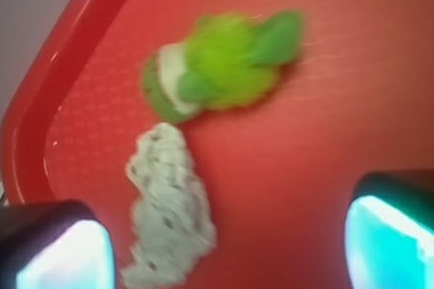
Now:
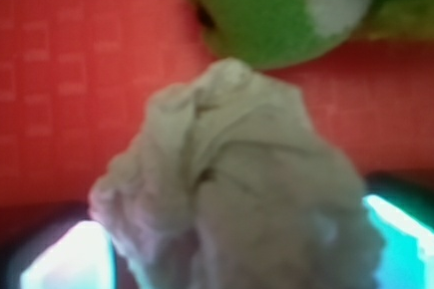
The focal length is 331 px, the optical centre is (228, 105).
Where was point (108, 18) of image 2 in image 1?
[129, 101]
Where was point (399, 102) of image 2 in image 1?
[246, 124]
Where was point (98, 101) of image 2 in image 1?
[129, 134]
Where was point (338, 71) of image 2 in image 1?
[220, 113]
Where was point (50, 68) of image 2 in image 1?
[110, 123]
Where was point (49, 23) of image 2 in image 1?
[107, 105]
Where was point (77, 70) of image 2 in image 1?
[120, 122]
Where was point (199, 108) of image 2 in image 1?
[152, 138]
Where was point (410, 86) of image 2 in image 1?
[251, 116]
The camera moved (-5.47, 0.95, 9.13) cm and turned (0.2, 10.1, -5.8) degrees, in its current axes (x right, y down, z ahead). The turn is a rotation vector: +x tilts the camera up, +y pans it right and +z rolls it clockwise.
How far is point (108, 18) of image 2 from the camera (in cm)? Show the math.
Match in image 1: (129, 101)
Lens distortion: small
With the camera's turn undone = (129, 101) rotated by (-0.2, -10.1, 5.8) degrees = (62, 88)
Parallax in y = 88 - 18 = 70 px
Pixels from centre = 88 - 105 = -17 px
Depth = (focal length * move down - pixels from centre * move ahead) / parallax = (331 * 0.95 - (-17) * 9.13) / 70 = (314.45 - (-155.21)) / 70 = 469.66 / 70 = 6.7 cm
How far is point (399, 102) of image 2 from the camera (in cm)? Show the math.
Match in image 1: (246, 124)
Lens distortion: small
With the camera's turn undone = (246, 124) rotated by (-0.2, -10.1, 5.8) degrees = (185, 124)
Parallax in x = 185 - 399 = -214 px
Pixels from centre = 185 - 228 = -43 px
Depth = (focal length * move right - pixels from centre * move ahead) / parallax = (331 * (-5.47) - (-43) * 9.13) / (-214) = (-1810.57 - (-392.59)) / (-214) = -1417.98 / (-214) = 6.6 cm
